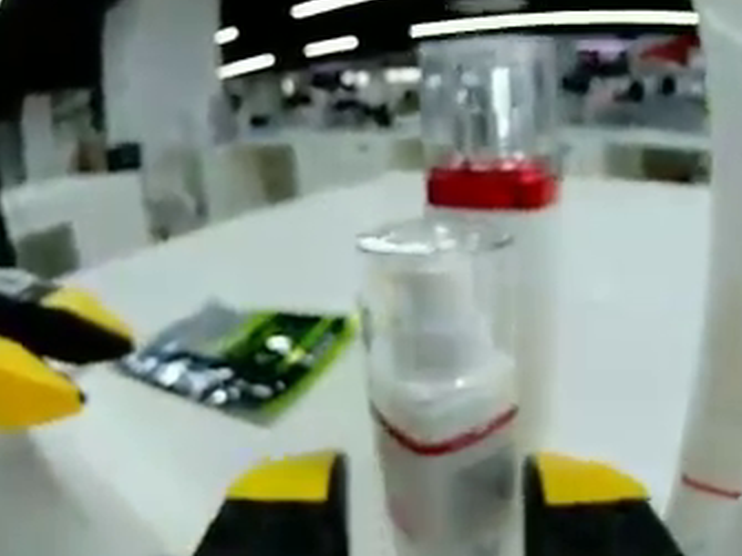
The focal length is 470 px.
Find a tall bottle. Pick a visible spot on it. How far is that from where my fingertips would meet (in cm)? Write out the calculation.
Where the fingertips would meet: at (481, 445), depth ≈ 12.8 cm
Tall bottle: at (435, 273), depth ≈ 8.6 cm
Ahead = object depth - fingertip depth = 8.6 - 12.8 = -4.2 cm
Right of the fingertips ≈ -1.3 cm
Down from the fingertips ≈ -5.2 cm
Straight-line distance = sqrt(ahead^2 + right^2 + down^2) = sqrt((-4.2)^2 + (-1.3)^2 + (-5.2)^2) = 6.8 cm
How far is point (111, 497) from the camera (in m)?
0.156
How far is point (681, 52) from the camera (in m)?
3.994
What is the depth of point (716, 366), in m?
0.114
